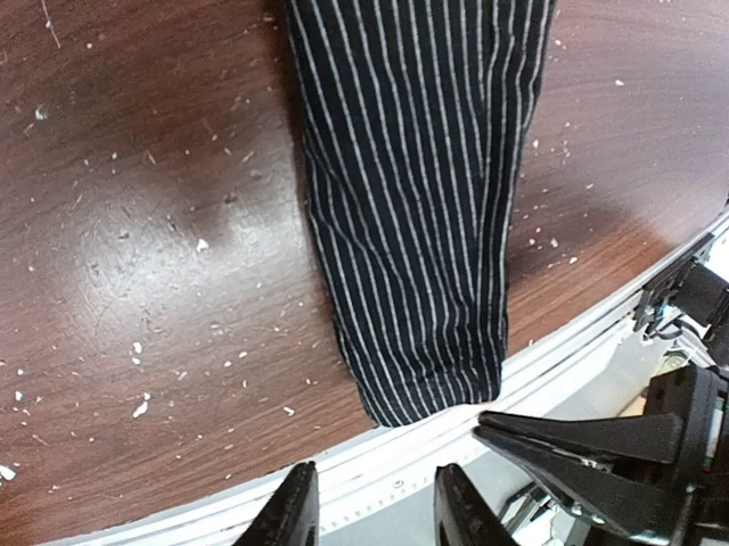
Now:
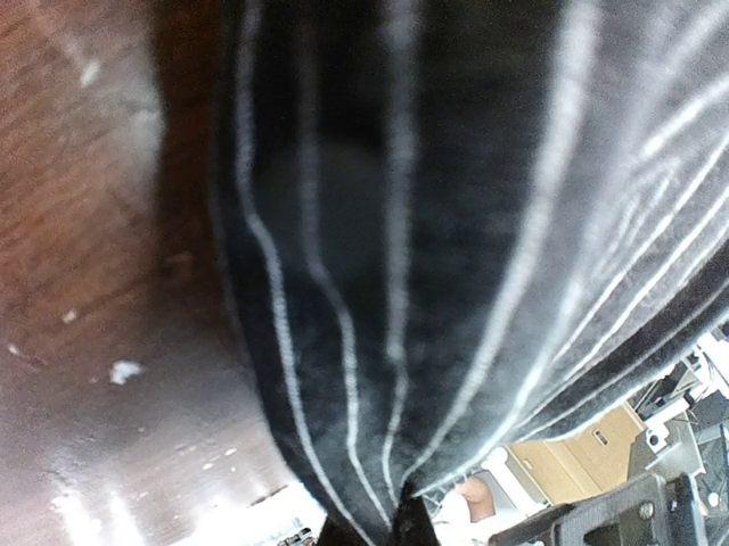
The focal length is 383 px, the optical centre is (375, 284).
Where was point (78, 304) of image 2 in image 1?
[195, 205]
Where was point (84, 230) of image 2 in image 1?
[205, 179]
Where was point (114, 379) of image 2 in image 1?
[197, 248]
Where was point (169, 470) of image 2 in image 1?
[204, 351]
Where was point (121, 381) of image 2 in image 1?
[199, 251]
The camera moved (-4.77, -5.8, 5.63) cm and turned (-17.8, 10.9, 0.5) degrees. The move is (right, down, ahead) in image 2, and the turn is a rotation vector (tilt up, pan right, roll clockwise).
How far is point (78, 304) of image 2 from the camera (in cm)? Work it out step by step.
Match in image 1: (195, 205)
Lens distortion: too large to triangulate
Depth ≈ 3.0 cm
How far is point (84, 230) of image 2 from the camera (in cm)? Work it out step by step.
Match in image 1: (205, 179)
Lens distortion: too large to triangulate
Depth ≈ 2.6 cm
